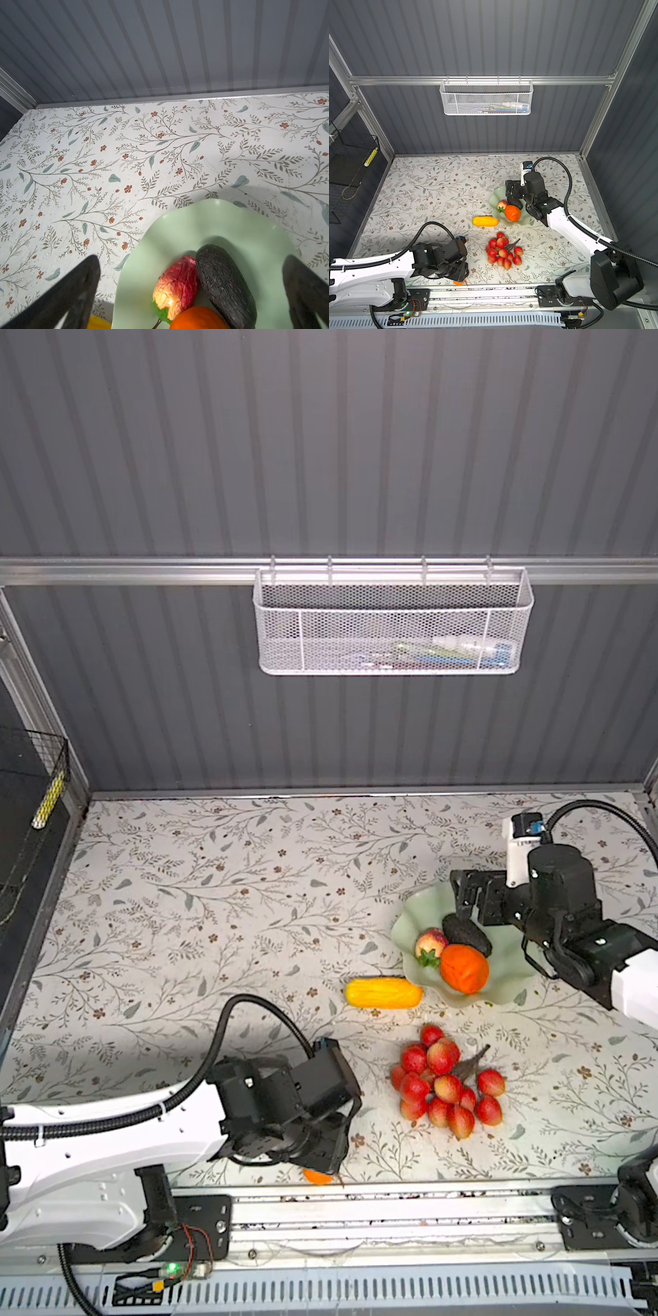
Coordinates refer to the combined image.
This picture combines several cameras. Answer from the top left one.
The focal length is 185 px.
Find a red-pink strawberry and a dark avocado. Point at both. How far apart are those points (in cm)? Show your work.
Red-pink strawberry: pixel (179, 284), depth ≈ 22.0 cm
Dark avocado: pixel (224, 281), depth ≈ 20.8 cm
Gap in the image plane ≈ 5.3 cm
Depth gap = 22.0 − 20.8 = 1.2 cm
Straight-line distance = √(gap in the image plane² + depth gap²) = √(5.3² + 1.2²) = 5.4 cm
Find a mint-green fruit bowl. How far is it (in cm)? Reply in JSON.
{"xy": [182, 230], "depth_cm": 26.0}
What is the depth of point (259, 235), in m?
0.229
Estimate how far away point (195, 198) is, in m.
0.324
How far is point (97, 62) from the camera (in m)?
0.489
